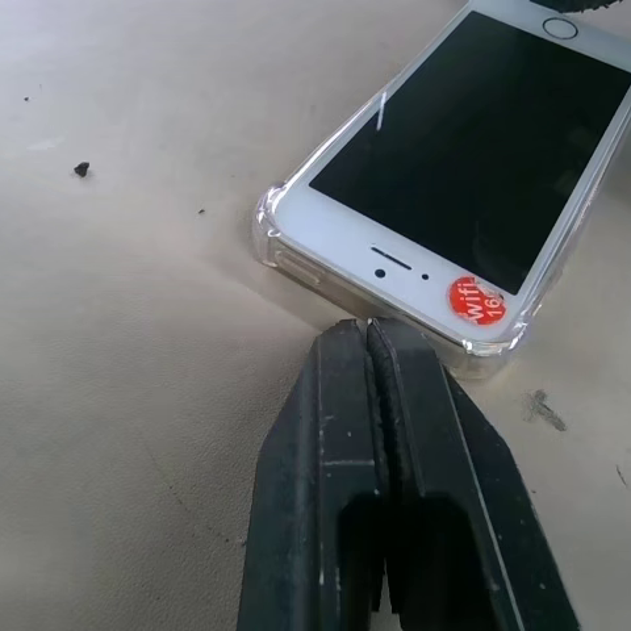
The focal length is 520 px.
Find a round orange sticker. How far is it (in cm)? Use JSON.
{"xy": [475, 303], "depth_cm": 10.2}
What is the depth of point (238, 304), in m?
0.12
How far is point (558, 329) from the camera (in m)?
0.11
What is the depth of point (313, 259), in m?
0.10
